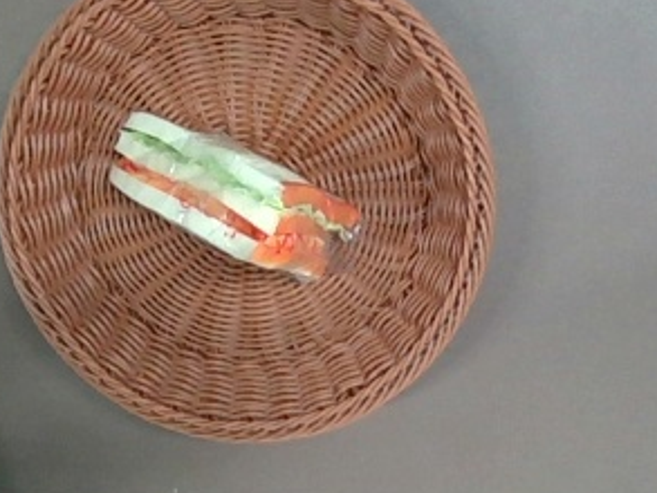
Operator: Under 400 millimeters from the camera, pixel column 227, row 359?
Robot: no
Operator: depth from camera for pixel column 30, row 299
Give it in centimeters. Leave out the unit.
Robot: 52.7
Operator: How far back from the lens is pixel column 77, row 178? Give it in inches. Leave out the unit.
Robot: 21.7
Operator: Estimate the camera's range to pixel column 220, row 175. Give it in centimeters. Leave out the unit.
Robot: 46.4
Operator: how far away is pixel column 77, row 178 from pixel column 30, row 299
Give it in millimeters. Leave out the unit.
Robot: 82
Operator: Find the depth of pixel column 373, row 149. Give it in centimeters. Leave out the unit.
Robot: 54.5
